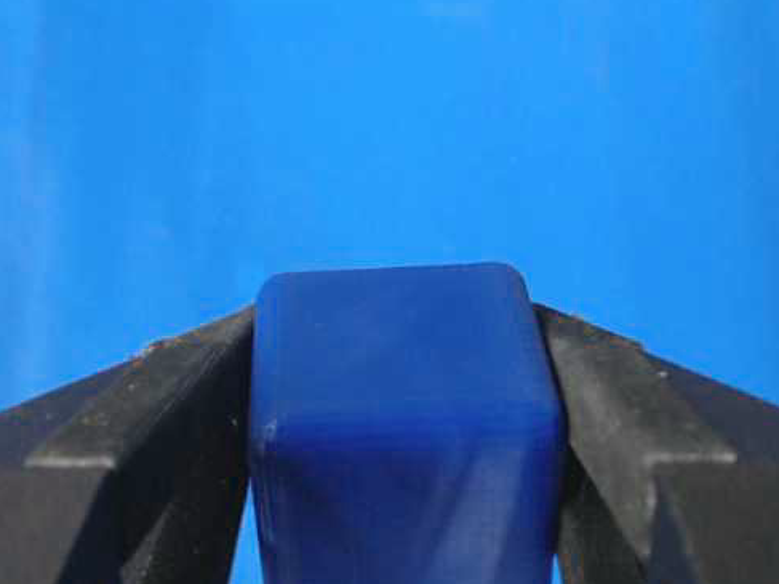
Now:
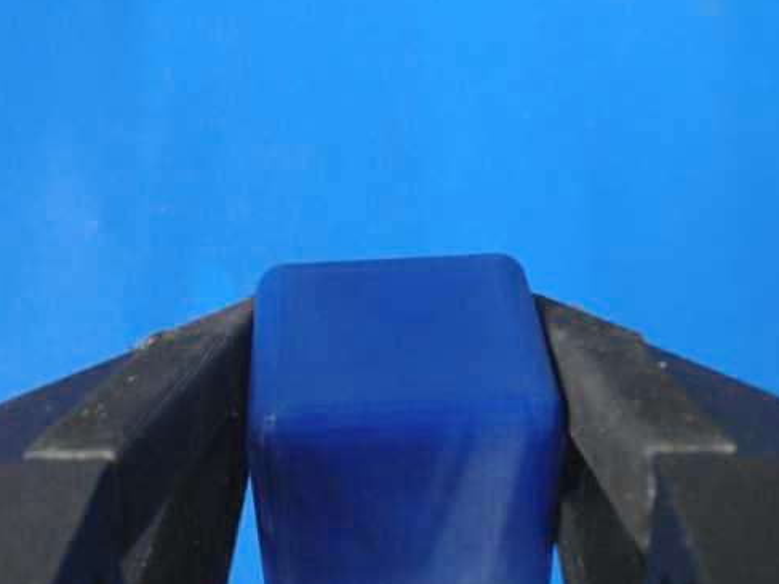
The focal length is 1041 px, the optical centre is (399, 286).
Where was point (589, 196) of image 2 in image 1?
[499, 154]
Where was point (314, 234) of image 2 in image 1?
[299, 184]
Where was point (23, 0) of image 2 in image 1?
[82, 21]
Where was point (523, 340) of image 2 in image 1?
moved
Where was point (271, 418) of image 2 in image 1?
moved
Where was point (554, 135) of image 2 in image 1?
[473, 112]
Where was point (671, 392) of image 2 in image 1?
on the gripper
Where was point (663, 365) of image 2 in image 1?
on the gripper
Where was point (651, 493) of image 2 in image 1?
on the gripper
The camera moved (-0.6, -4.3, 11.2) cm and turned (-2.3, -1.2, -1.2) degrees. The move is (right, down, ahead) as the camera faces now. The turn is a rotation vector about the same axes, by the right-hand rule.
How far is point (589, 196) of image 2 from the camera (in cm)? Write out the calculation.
Match in image 1: (499, 154)
Lens distortion: small
Without the rotation = (499, 154) rotated by (2.3, 1.2, 1.2) degrees = (525, 113)
Shift in y = 113 − 196 = -83 px
Pixels from centre = 113 − 286 = -173 px
Depth = (focal length × move down − pixels from centre × move ahead) ÷ shift = (1041 × (-4.3) − (-173) × 11.2) ÷ (-83) = (-4476.3 − (-1937.6)) ÷ (-83) = -2538.7 ÷ (-83) = 30.6 cm
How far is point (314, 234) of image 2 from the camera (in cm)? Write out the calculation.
Match in image 1: (299, 184)
Lens distortion: small
Without the rotation = (299, 184) rotated by (2.3, 1.2, 1.2) degrees = (323, 140)
Shift in y = 140 − 234 = -94 px
Pixels from centre = 140 − 286 = -146 px
Depth = (focal length × move down − pixels from centre × move ahead) ÷ shift = (1041 × (-4.3) − (-146) × 11.2) ÷ (-94) = (-4476.3 − (-1635.2)) ÷ (-94) = -2841.1 ÷ (-94) = 30.2 cm
